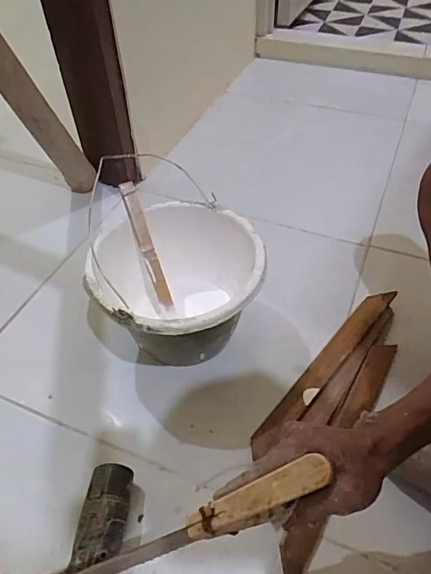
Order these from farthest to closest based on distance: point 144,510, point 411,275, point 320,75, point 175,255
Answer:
1. point 320,75
2. point 411,275
3. point 175,255
4. point 144,510

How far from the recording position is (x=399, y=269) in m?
0.78

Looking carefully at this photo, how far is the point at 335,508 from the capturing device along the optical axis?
0.34m

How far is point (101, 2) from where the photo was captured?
0.74 metres

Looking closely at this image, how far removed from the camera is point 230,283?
69.5 centimetres

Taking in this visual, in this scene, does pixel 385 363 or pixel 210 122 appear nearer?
pixel 385 363

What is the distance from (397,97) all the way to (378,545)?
1094mm

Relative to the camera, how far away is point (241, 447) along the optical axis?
1.858 feet

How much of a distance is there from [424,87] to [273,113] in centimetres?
41.3

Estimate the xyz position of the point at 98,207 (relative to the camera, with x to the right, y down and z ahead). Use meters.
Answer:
(-0.240, -0.164, 0.911)

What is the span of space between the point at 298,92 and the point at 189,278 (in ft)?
2.40

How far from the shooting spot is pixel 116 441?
0.58 metres

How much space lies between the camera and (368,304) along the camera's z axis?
685 mm

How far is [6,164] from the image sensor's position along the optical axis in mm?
1043

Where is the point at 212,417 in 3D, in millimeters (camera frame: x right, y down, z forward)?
(-4, 175, 597)

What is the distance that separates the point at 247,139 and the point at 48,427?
2.911 ft

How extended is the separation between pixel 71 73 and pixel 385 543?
34.15 inches

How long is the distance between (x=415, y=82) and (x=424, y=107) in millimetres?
120

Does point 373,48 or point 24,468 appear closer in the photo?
point 24,468

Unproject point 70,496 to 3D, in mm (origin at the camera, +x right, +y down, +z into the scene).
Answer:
(-173, 250, 530)

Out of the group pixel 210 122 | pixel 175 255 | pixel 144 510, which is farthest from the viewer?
pixel 210 122

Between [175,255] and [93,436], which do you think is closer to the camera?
[93,436]

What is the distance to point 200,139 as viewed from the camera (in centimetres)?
112.8
